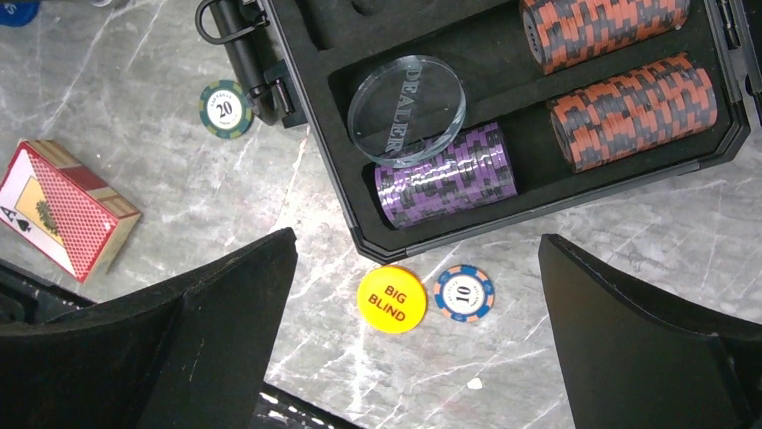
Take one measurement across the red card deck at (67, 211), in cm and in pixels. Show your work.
Physical size ≈ 9.4 cm
Opposite edges: (9, 167), (118, 251)
Size in pixels = √((118 − 9)² + (251 − 167)²) = 138 px
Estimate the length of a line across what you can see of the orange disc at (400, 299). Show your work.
Physical size ≈ 5.0 cm
Opposite edges: (357, 299), (427, 299)
Size in pixels = 427 − 357 = 70 px
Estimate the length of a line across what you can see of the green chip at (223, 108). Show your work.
Physical size ≈ 3.9 cm
Opposite edges: (211, 84), (237, 136)
Size in pixels = √((237 − 211)² + (136 − 84)²) = 58 px
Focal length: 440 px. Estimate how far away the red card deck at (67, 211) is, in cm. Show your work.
Depth = focal length × physical size / size in pixels = 440 × 9.4 / 138 = 30.0 cm
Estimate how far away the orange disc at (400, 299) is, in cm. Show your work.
Depth = focal length × physical size / size in pixels = 440 × 5.0 / 70 = 31.4 cm
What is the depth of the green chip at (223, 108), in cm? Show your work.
Depth = focal length × physical size / size in pixels = 440 × 3.9 / 58 = 29.6 cm
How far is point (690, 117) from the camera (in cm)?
19.6
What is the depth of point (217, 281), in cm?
9.7
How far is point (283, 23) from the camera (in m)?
0.228
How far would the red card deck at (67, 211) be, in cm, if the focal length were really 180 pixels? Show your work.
Depth = focal length × physical size / size in pixels = 180 × 9.4 / 138 = 12.3 cm
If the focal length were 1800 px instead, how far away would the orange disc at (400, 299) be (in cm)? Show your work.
Depth = focal length × physical size / size in pixels = 1800 × 5.0 / 70 = 128.6 cm
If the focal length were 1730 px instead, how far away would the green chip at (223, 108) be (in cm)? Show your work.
Depth = focal length × physical size / size in pixels = 1730 × 3.9 / 58 = 116.3 cm
